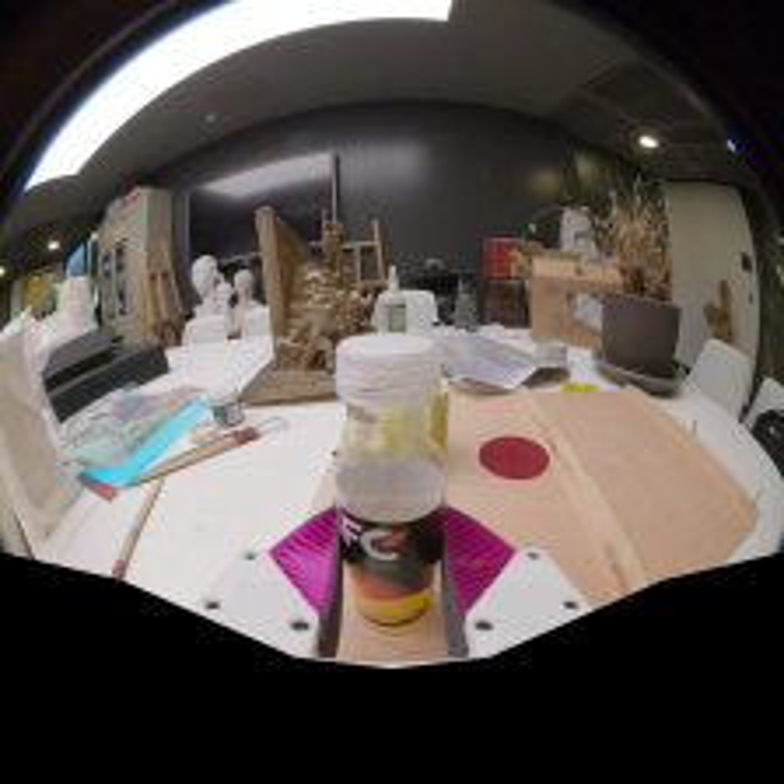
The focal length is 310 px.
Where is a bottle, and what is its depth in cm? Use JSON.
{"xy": [390, 477], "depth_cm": 9.7}
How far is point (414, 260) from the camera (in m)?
2.341
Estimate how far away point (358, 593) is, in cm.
12.5
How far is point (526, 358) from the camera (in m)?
0.669
